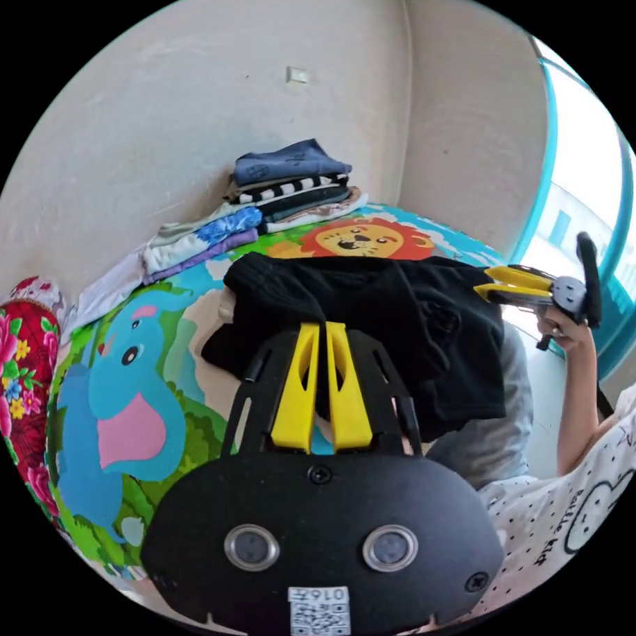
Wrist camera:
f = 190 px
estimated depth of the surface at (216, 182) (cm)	58.7
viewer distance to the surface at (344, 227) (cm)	53.6
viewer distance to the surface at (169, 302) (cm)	35.6
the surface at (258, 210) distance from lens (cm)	47.4
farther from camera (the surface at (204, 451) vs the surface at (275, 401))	surface at (204, 451)
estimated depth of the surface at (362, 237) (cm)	47.0
